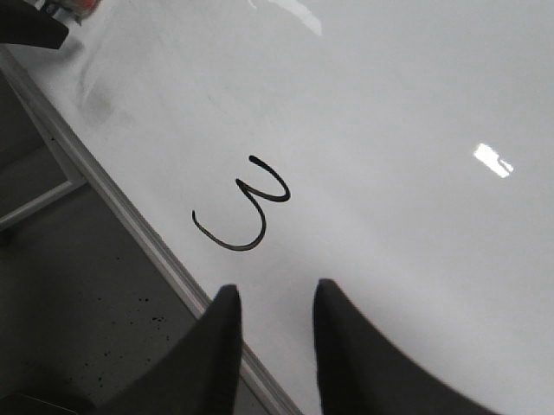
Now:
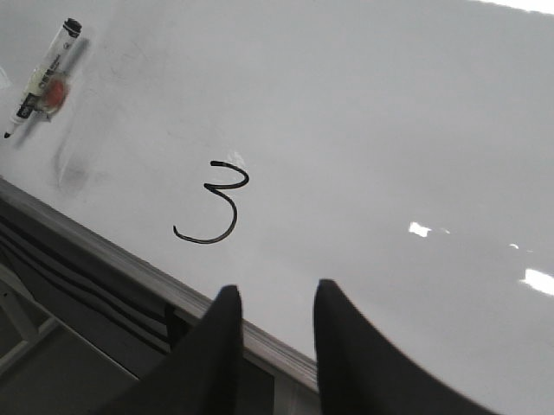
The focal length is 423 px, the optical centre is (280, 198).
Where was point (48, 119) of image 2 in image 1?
[78, 21]
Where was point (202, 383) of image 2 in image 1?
on the gripper
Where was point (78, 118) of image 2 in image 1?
[110, 32]
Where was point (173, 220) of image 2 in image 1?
[194, 205]
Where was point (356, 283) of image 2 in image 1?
hidden
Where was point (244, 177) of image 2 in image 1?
[285, 192]
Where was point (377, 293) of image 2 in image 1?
hidden
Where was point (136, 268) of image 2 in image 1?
[146, 238]
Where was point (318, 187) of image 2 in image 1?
[372, 247]
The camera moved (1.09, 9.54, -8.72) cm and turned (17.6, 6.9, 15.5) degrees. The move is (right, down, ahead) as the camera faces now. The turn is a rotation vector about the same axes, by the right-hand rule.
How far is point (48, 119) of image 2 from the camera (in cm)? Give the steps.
Match in image 1: (78, 21)
Lens distortion: small
Corrected for the turn = (78, 21) rotated by (-17.6, -6.9, -15.5) degrees = (2, 218)
Shift in y = 218 - 119 = 99 px
Pixels from centre = 218 - 198 = 20 px
Depth = (focal length * move down - pixels from centre * move ahead) / shift = (423 * 9.54 - 20 * (-8.72)) / 99 = (4035.42 - (-174.4)) / 99 = 4209.82 / 99 = 42.5 cm
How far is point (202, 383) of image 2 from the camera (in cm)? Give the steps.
Match in image 1: it moves with the camera, so can't triangulate
Depth ≈ 6.9 cm
